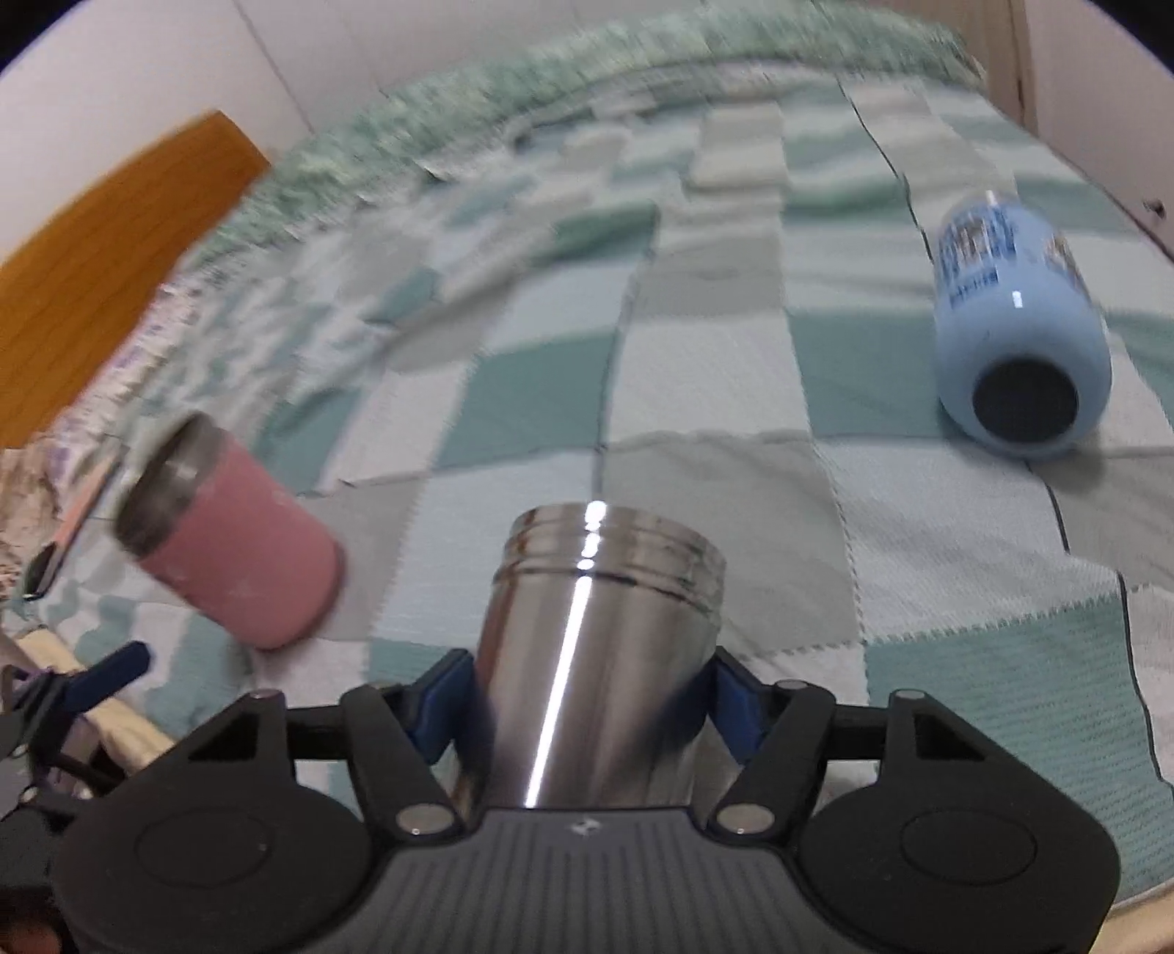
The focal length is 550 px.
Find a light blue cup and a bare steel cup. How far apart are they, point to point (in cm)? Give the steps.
Light blue cup: at (1015, 323), depth ~ 13.7 cm
Bare steel cup: at (593, 652), depth ~ 10.8 cm
Difference across the image ~ 17.6 cm
Depth difference = 13.7 - 10.8 = 2.9 cm
Straight-line distance = sqrt(difference across the image**2 + depth difference**2) = sqrt(17.6**2 + 2.9**2) = 17.8 cm
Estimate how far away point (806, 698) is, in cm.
8.8
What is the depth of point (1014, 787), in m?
0.051
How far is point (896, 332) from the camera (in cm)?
23.7
